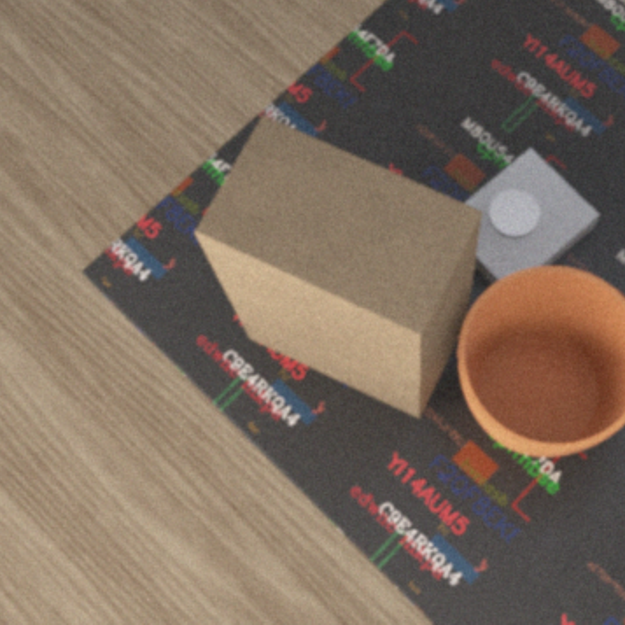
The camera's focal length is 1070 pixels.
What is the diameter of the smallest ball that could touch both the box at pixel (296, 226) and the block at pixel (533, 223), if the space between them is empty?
4 cm.
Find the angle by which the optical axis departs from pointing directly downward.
19°.
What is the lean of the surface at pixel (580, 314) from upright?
9°.
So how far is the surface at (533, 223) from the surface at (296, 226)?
29 cm.
